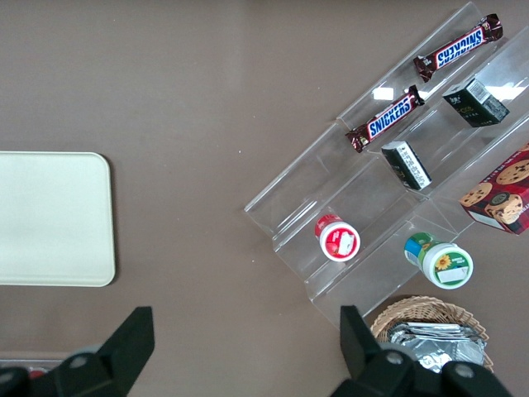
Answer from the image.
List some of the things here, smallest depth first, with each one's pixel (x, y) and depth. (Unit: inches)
- white jar green lid: [446, 265], 14.9 in
- red and white jar: [339, 241], 16.1 in
- chocolate candy bar: [403, 160], 17.4 in
- chocolate candy bar: [362, 136], 20.0 in
- clear acrylic tray: [329, 175], 23.5 in
- wicker basket: [417, 308], 24.1 in

